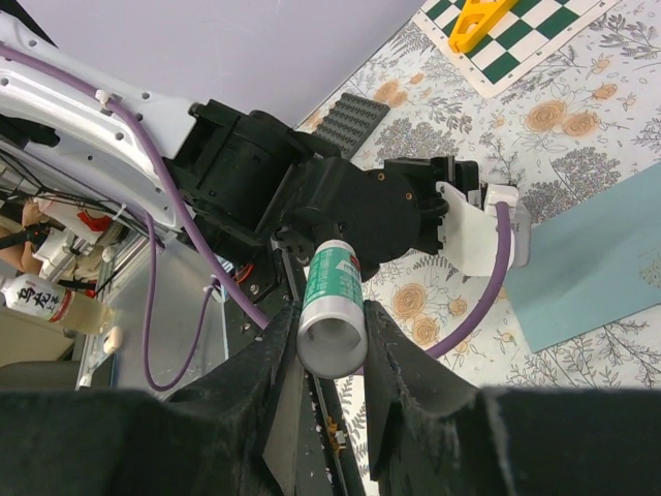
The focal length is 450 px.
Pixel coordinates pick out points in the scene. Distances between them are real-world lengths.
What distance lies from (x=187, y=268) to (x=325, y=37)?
1.625 ft

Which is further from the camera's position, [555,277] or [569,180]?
[569,180]

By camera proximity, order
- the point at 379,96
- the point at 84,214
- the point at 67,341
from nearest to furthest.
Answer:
the point at 379,96 → the point at 84,214 → the point at 67,341

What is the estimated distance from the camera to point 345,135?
2.231ft

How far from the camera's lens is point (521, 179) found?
0.441 meters

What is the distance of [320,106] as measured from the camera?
2.597 ft

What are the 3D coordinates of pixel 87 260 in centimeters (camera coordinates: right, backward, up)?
(-74.7, -137.3, -4.0)

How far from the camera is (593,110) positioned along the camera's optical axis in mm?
423

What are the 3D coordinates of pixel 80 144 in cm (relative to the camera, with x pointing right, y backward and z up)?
(-24.1, -43.0, 10.0)

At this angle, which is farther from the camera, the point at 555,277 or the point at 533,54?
the point at 533,54

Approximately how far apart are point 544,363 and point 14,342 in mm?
2584

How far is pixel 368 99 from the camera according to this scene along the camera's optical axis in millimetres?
690

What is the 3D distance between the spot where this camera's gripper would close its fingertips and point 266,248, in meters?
0.533

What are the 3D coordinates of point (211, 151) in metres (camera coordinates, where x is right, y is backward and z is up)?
(-0.081, -0.304, 0.065)

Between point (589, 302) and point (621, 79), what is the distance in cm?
23.0

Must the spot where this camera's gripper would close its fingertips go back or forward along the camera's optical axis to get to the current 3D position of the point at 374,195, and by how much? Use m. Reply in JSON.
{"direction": "forward", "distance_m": 0.115}

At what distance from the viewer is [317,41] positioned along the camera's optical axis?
815mm

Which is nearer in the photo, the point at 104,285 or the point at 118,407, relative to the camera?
the point at 118,407

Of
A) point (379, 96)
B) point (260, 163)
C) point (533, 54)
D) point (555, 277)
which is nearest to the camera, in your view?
point (260, 163)

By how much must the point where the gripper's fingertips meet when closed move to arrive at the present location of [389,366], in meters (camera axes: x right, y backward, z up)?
(0.011, 0.060, -0.004)

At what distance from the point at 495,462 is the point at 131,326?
3.136ft

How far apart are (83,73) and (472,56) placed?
0.465 m

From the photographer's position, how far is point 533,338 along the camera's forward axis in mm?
358

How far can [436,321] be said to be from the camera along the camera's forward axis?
0.427 metres

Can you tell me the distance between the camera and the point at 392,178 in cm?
26.9

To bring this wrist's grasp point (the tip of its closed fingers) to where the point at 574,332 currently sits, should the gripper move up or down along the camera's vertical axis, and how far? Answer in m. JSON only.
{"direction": "down", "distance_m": 0.045}

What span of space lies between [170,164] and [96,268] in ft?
3.879
